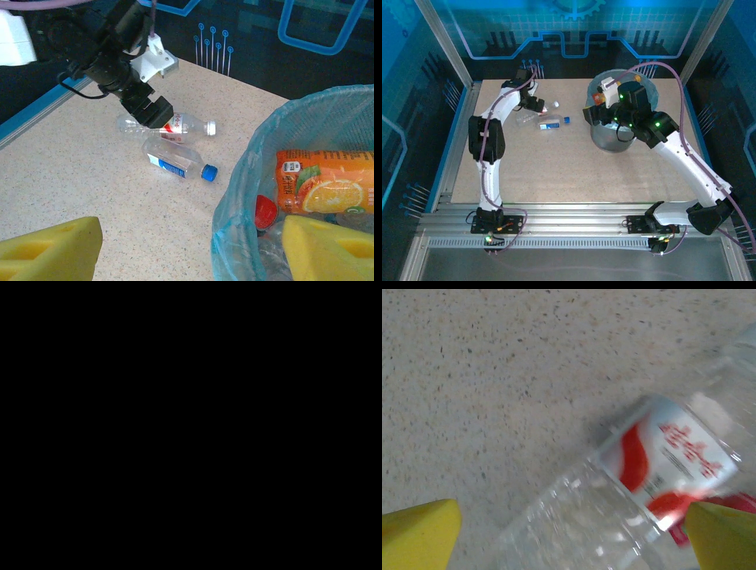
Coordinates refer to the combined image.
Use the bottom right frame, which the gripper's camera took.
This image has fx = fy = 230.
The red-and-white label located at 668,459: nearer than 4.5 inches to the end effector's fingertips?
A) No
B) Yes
B)

